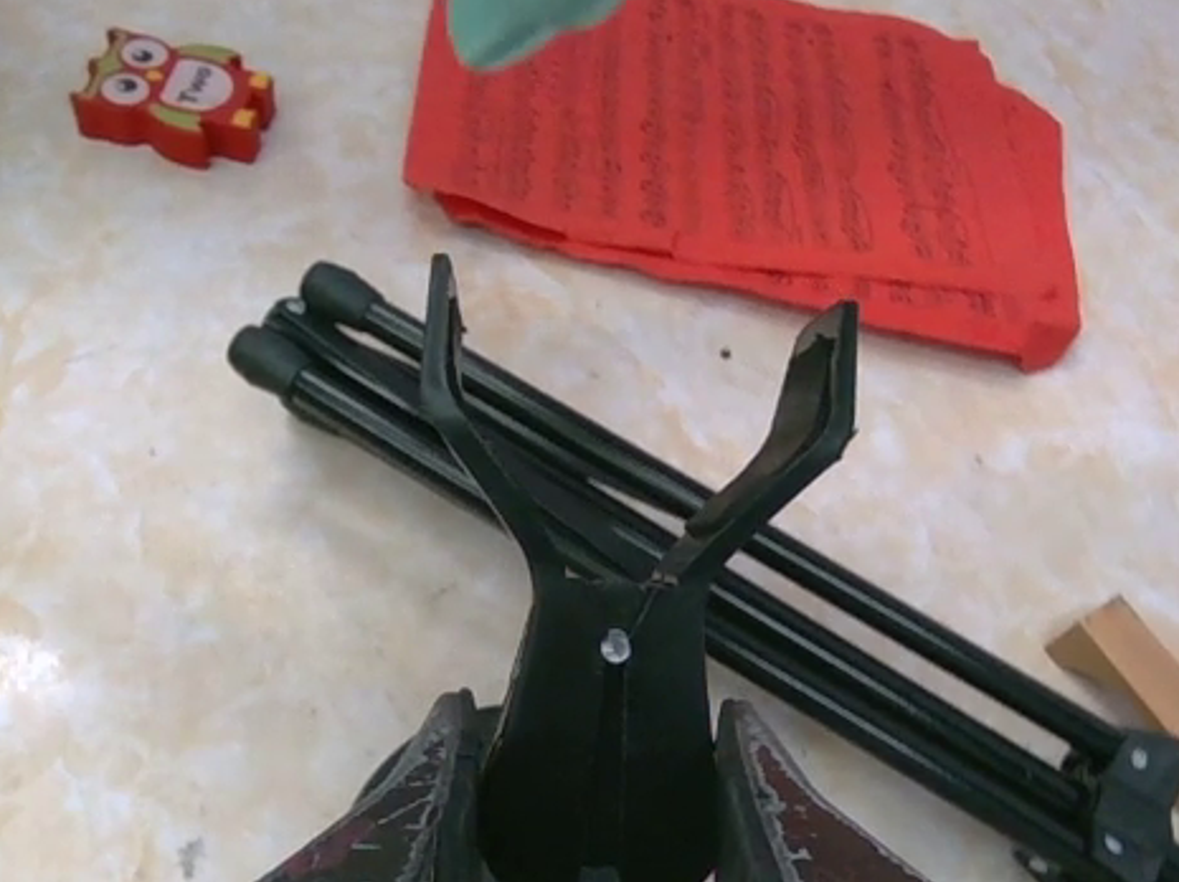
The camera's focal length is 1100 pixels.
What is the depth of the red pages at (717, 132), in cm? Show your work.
Real size ≈ 31.5 cm
Edges: (423, 59), (1065, 219)
Apparent size = √((1065 − 423)² + (219 − 59)²) = 662 px
Depth = focal length × real size / apparent size = 1100 × 31.5 / 662 = 52.3 cm
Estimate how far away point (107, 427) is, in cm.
38.2
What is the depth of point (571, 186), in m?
0.480
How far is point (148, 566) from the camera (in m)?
0.361
